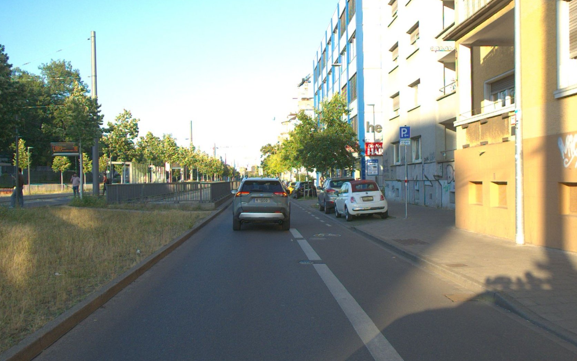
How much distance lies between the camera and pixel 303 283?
8466mm

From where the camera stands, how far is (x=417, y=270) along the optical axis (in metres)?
9.54

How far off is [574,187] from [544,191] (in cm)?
80

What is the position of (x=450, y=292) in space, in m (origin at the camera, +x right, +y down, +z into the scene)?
(2.25, 1.48, 7.66)

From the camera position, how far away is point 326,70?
6467 cm

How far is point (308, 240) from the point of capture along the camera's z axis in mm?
14724

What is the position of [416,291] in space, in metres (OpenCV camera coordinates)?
(1.80, 1.48, 7.73)

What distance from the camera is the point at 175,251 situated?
1253cm

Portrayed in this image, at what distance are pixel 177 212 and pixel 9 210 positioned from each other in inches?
262

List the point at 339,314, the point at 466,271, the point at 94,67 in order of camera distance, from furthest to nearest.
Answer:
the point at 94,67 → the point at 466,271 → the point at 339,314

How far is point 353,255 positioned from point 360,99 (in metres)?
33.8

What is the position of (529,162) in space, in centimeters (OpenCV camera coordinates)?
(516, -37, 1177)

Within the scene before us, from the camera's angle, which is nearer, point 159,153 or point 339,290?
point 339,290

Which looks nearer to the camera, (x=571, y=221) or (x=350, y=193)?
(x=571, y=221)

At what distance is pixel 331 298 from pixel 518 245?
579cm

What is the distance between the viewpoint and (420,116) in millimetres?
28214

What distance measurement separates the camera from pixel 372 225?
57.5 feet

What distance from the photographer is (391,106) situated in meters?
34.6

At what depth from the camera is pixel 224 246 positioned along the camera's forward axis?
13334 millimetres

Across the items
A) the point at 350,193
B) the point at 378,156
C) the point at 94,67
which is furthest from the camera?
the point at 378,156

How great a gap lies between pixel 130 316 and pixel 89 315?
0.46m

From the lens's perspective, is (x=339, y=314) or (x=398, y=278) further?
(x=398, y=278)

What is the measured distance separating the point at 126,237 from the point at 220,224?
6.48 metres
